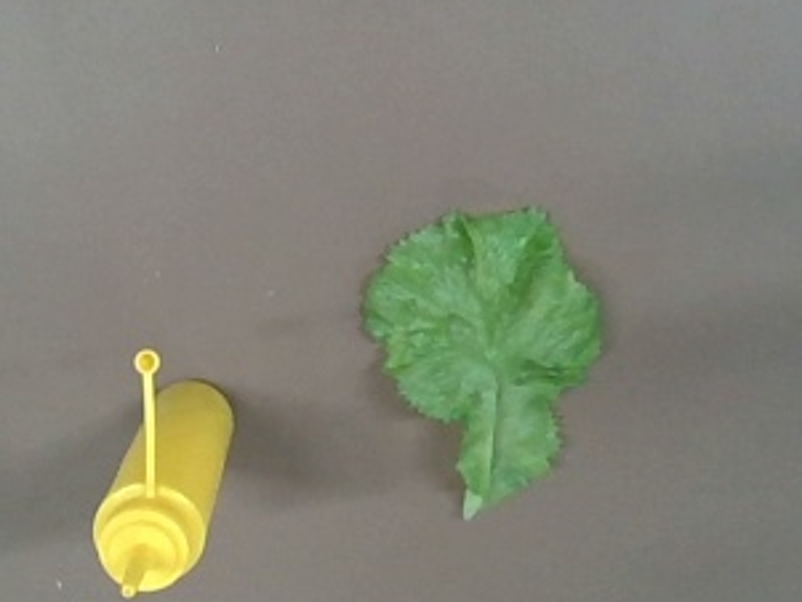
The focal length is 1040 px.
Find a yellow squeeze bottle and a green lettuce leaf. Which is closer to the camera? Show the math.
Yellow squeeze bottle: pixel (158, 507), depth ≈ 28.8 cm
Green lettuce leaf: pixel (483, 318), depth ≈ 54.3 cm
Compare the depths: 28.8 < 54.3
Closer to the camera: yellow squeeze bottle
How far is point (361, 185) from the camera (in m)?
0.538
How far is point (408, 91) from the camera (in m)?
0.526
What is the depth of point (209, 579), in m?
0.589
